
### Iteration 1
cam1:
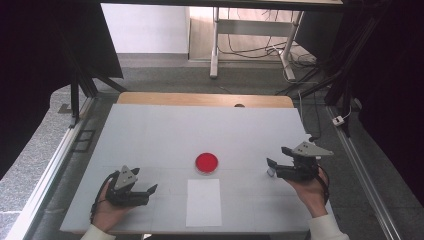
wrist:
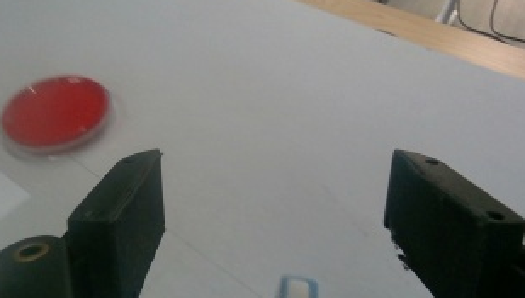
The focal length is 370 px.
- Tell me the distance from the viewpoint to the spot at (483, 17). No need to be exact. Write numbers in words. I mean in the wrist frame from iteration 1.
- one hundred seventy-three centimetres

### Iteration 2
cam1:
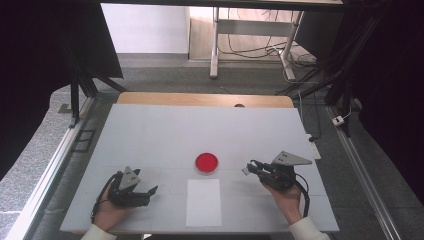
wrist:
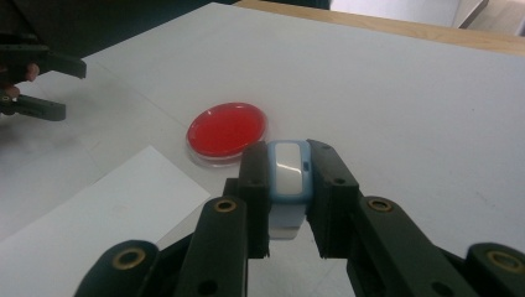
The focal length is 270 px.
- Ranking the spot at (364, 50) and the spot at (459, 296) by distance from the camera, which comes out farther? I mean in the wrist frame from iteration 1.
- the spot at (364, 50)
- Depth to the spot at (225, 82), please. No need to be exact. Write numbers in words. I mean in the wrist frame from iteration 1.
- thirty-two centimetres

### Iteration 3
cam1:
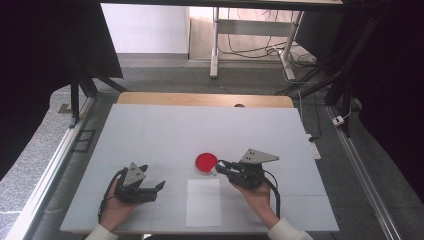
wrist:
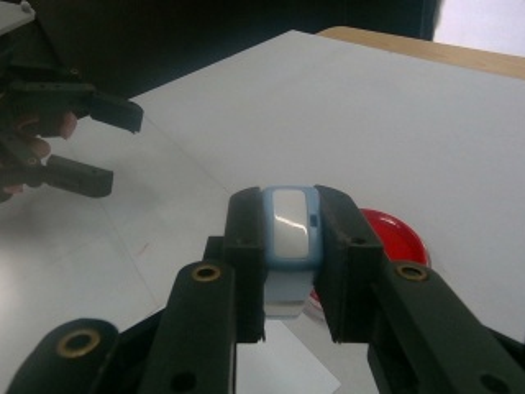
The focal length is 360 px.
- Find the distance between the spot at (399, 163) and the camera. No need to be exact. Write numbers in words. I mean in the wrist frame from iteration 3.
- twenty-nine centimetres
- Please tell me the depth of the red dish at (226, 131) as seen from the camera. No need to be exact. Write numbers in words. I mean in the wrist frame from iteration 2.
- twenty-six centimetres
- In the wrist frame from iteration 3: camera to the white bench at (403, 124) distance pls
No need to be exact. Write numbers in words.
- thirty-three centimetres
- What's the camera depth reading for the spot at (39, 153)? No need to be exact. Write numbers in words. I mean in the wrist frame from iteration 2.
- thirty centimetres
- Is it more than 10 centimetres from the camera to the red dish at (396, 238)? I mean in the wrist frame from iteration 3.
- yes
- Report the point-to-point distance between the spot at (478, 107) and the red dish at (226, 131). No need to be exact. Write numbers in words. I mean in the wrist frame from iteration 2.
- twenty-three centimetres
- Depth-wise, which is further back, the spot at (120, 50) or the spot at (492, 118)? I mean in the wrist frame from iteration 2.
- the spot at (120, 50)
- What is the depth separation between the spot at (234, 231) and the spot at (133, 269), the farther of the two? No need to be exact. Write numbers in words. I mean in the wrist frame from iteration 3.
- seventeen centimetres
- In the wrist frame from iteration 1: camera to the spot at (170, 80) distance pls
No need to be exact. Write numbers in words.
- thirty-two centimetres
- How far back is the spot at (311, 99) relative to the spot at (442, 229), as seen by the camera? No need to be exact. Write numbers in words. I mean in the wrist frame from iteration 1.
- twenty-three centimetres
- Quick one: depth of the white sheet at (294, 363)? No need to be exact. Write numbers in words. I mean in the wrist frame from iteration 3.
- eighteen centimetres
